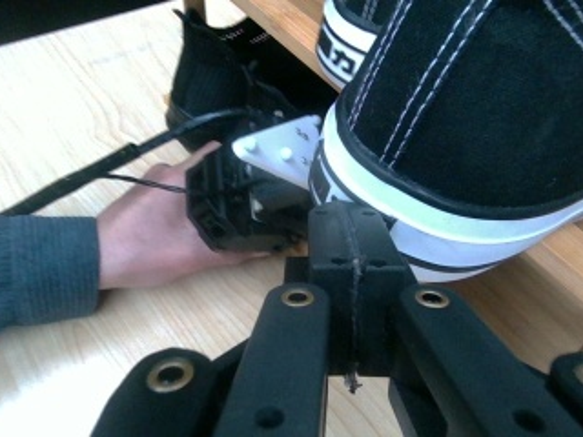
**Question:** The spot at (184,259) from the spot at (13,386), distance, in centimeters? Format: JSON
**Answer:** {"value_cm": 14.5}

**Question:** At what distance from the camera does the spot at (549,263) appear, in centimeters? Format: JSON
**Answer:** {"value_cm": 14.4}

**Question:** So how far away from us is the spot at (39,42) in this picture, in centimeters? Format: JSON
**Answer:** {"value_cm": 48.1}

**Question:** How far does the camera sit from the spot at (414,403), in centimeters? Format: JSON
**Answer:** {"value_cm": 7.1}

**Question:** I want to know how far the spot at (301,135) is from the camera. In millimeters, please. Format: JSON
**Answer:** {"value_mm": 239}

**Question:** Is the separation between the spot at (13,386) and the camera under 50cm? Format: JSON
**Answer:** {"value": true}

